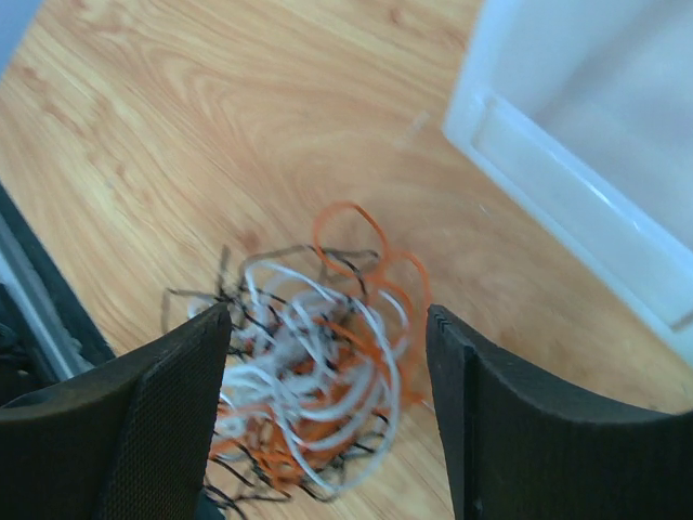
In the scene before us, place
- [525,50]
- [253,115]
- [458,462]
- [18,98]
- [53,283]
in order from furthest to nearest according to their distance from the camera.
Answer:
[18,98]
[53,283]
[253,115]
[525,50]
[458,462]

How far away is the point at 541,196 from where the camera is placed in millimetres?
158

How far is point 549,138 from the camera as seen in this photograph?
0.152m

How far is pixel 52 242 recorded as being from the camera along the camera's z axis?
0.344 meters

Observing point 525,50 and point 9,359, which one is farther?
point 9,359

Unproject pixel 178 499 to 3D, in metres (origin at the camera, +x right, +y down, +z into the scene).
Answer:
(-0.038, 0.054, 0.104)

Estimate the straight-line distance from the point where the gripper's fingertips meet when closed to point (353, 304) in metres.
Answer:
0.067

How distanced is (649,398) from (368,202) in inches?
5.50

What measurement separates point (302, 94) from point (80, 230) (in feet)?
0.636

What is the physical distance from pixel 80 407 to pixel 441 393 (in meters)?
0.087

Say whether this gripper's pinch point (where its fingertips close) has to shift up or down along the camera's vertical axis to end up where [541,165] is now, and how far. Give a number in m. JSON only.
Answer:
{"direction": "up", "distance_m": 0.050}

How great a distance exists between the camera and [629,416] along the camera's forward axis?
0.202ft

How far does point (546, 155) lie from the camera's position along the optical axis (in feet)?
0.499

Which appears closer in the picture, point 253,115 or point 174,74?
point 253,115

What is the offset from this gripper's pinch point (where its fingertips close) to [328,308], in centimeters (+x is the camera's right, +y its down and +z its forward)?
(-0.3, 0.4, 6.8)

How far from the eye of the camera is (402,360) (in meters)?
0.207

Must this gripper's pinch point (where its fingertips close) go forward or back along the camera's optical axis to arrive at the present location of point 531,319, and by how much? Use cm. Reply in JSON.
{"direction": "forward", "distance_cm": 3.7}

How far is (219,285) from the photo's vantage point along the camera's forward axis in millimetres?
263

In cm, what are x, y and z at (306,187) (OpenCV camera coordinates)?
(-2.1, -3.8, 24.6)

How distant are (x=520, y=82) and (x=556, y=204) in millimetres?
51

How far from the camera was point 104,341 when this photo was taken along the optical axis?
0.307 m

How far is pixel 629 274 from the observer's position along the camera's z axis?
5.60 inches

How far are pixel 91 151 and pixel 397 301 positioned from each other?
0.265 meters

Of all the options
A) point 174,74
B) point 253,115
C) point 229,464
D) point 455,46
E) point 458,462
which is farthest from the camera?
point 174,74

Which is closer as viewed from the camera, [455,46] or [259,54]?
[455,46]

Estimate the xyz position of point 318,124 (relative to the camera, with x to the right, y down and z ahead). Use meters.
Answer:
(-0.015, -0.073, 0.250)

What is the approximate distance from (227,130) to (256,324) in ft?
0.404
